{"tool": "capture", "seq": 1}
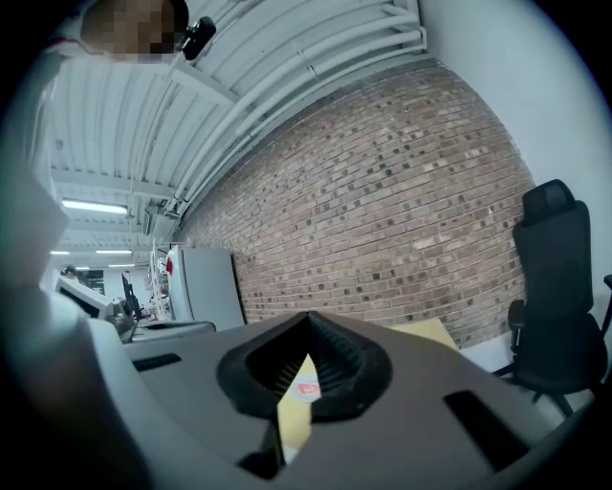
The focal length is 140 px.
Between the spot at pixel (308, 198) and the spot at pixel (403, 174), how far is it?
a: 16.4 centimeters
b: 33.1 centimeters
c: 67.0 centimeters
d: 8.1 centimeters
c
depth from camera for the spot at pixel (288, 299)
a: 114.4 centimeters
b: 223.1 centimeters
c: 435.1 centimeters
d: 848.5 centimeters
a
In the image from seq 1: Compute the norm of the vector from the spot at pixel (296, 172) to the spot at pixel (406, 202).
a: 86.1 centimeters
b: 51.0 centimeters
a
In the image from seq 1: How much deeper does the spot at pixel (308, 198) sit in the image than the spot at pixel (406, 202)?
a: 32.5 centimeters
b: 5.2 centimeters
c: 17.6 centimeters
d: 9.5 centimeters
a
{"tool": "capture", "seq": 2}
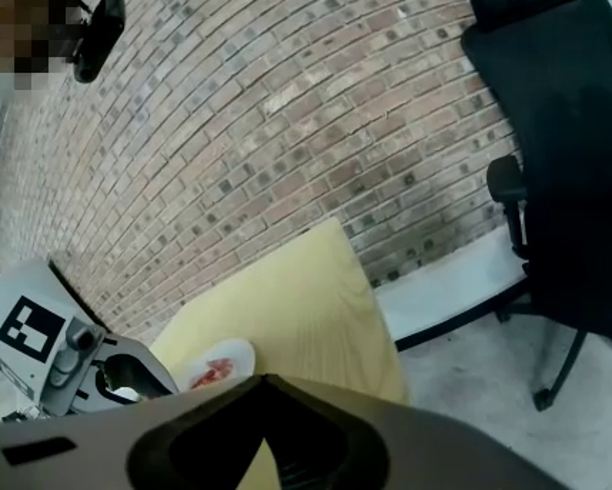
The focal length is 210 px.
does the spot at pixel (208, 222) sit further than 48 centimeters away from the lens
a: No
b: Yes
b
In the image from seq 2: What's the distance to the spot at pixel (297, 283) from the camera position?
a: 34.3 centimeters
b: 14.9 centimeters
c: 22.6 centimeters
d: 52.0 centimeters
a
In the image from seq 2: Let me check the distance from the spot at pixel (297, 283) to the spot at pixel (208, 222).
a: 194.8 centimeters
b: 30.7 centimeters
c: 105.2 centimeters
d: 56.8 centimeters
d
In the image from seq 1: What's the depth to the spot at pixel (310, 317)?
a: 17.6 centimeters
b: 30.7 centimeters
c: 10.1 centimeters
c
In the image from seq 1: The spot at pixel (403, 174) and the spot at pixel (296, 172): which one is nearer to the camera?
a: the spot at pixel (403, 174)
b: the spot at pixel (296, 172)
a
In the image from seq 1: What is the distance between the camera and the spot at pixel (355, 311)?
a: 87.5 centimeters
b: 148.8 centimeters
a
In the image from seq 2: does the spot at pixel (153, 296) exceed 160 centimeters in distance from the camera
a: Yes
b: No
b
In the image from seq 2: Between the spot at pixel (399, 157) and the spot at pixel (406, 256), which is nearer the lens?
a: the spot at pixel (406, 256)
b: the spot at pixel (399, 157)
b
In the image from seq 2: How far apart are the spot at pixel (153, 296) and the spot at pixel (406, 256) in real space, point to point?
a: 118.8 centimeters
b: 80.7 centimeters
a
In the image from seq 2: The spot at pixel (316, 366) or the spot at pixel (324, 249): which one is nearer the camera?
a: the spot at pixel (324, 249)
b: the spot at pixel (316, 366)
b
